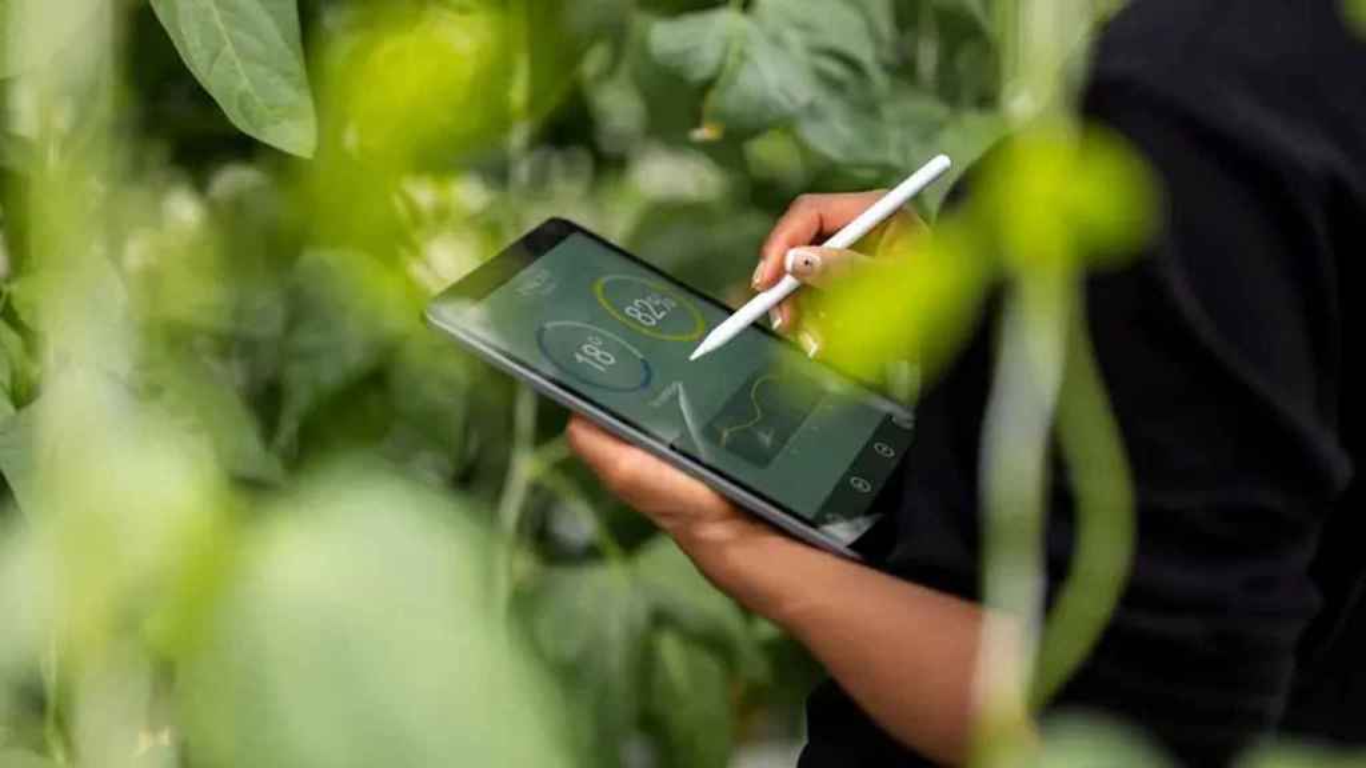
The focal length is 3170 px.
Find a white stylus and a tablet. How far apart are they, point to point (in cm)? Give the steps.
White stylus: at (839, 239), depth ≈ 155.9 cm
Tablet: at (676, 399), depth ≈ 159.3 cm
Gap across the image ≈ 11.2 cm
Depth gap = 159.3 - 155.9 = 3.4 cm
Straight-line distance = √(gap across the image² + depth gap²) = √(11.2² + 3.4²) = 11.7 cm
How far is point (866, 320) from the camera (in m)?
1.013
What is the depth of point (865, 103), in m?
1.905
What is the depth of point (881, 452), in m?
1.636
